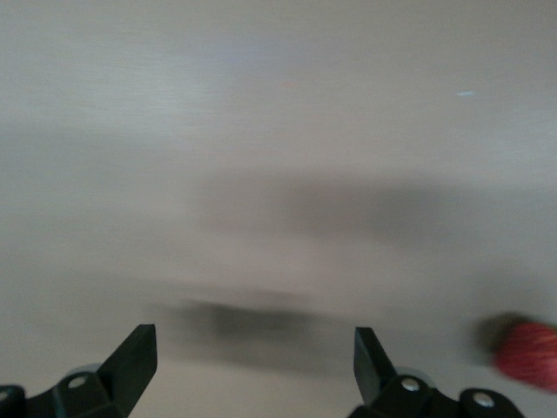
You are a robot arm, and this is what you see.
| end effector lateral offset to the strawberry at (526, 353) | right: 5.2 inches |
